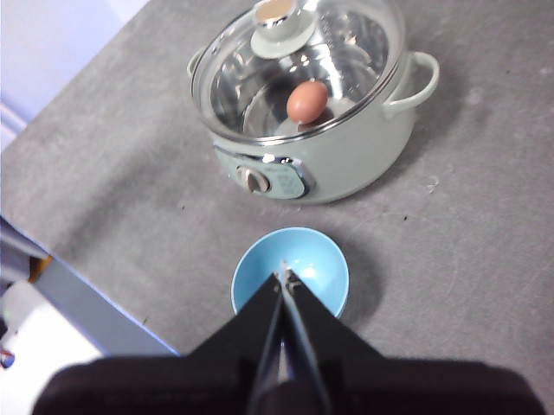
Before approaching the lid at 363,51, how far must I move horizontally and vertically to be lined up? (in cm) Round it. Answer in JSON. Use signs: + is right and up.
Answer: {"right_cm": 10, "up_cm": 8}
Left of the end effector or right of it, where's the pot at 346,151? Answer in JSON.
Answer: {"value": "right"}
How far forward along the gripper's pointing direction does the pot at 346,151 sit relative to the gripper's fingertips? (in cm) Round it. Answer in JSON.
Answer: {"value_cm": 26}
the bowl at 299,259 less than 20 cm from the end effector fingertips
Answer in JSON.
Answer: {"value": false}
